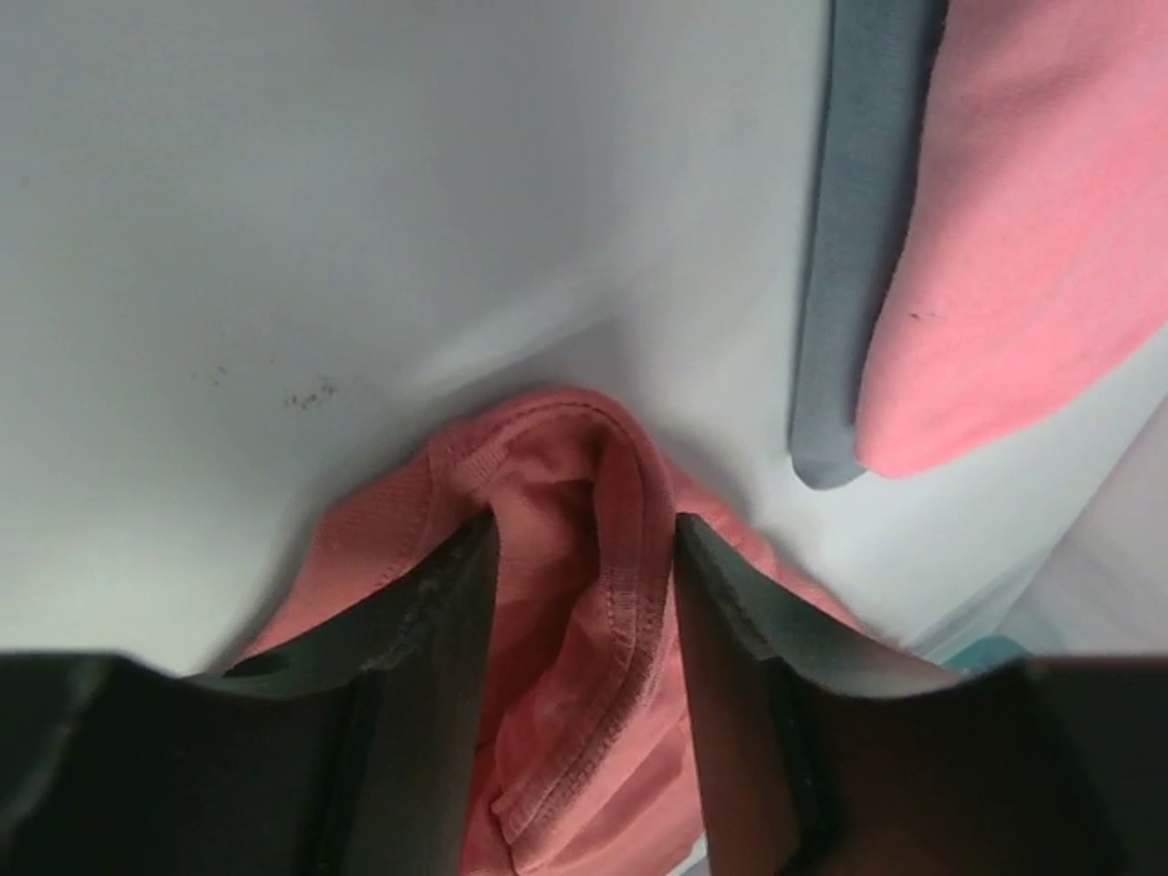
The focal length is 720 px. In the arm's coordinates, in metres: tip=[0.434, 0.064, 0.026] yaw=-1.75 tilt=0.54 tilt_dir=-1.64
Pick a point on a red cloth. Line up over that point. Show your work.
Red cloth: pixel (586, 783)
Where the gripper would land: (581, 528)
Offset right in the image: about -0.020 m
Offset up in the image: about -0.037 m
Image right, in the arm's axes = (cos(yaw), sin(yaw)) = (cos(-1.75), sin(-1.75)) = (-0.178, -0.984)
Image up, in the arm's axes = (-sin(yaw), cos(yaw)) = (0.984, -0.178)
Move = offset right * image right + offset up * image up = -0.020 * (-0.178, -0.984) + (-0.037) * (0.984, -0.178) = (-0.033, 0.026) m
Target = tip + move = (0.434, 0.064) + (-0.033, 0.026) = (0.401, 0.090) m
Distance to move = sqrt((-0.033)^2 + 0.026^2) = 0.042 m
Already lined up (within 0.02 m)? 0.042 >= 0.02, so no
